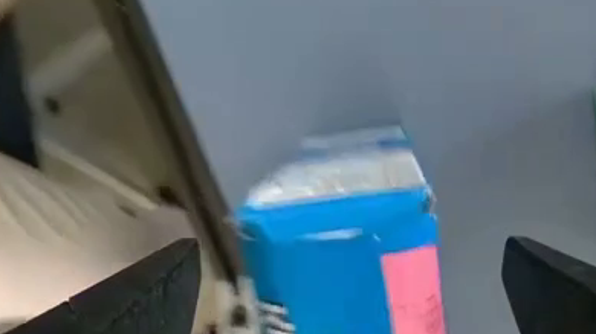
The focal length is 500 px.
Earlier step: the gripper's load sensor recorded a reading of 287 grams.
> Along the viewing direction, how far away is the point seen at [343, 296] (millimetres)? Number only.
108
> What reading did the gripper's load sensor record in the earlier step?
287 grams
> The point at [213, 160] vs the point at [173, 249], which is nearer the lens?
point at [173, 249]
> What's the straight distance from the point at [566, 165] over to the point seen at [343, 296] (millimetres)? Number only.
145
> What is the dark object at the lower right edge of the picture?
It is one of the gripper's fingers.
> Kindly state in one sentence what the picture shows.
The picture shows a blurred blue, white and pink item on a grey surface, positioned between two dark gripper fingers.
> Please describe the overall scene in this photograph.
A blurry view shows a blue package-like object with a white upper part and a pink patch, resting against a plain grey surface. Dark gripper fingers enter from the lower left and right edges. On the left, beyond the edge of the grey surface, there are indistinct beige and white areas.
